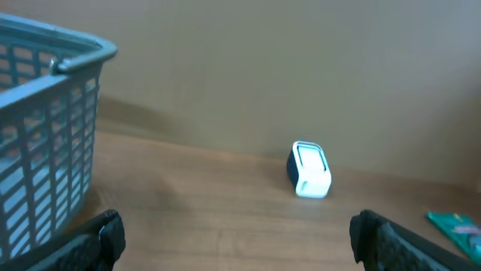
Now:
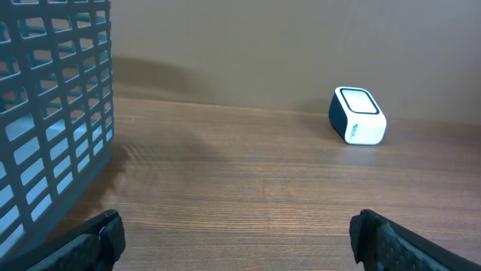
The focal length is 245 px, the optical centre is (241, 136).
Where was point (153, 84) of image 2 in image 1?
[130, 123]
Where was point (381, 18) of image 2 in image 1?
[335, 89]
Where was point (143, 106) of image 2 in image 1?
[119, 144]
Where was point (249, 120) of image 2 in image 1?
[215, 165]
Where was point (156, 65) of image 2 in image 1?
[135, 107]
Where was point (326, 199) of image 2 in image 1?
[269, 255]
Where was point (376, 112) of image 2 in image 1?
[324, 169]
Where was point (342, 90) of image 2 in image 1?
[298, 147]
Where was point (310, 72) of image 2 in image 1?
[274, 126]
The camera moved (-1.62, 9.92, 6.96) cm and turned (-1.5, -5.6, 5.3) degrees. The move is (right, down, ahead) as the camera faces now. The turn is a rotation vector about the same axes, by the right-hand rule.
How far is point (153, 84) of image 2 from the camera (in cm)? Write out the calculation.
In image 1: (130, 123)
Lens distortion: small
Corrected for the turn = (130, 123) rotated by (1.5, 5.6, -5.3) degrees = (157, 126)
Shift in y = 126 − 84 = 42 px
Pixels from centre = 126 − 136 = -10 px
Depth = (focal length × move down − pixels from centre × move ahead) / shift = (245 × 9.92 − (-10) × 6.96) / 42 = (2430.4 − (-69.6)) / 42 = 2500 / 42 = 59.5 cm
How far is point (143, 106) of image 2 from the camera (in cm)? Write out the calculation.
In image 1: (119, 144)
Lens distortion: small
Corrected for the turn = (119, 144) rotated by (1.5, 5.6, -5.3) degrees = (149, 147)
Shift in y = 147 − 106 = 41 px
Pixels from centre = 147 − 136 = 11 px
Depth = (focal length × move down − pixels from centre × move ahead) / shift = (245 × 9.92 − 11 × 6.96) / 41 = (2430.4 − 76.56) / 41 = 2353.84 / 41 = 57.4 cm
